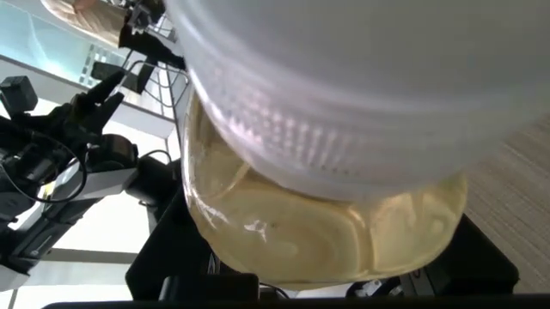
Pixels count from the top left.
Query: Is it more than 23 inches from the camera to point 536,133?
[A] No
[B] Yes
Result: A
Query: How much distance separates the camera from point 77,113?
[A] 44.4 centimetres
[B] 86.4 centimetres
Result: A
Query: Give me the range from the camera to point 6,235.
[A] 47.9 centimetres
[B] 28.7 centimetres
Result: A
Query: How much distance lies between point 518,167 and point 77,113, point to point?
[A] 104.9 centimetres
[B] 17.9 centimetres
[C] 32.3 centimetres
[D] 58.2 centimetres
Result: D
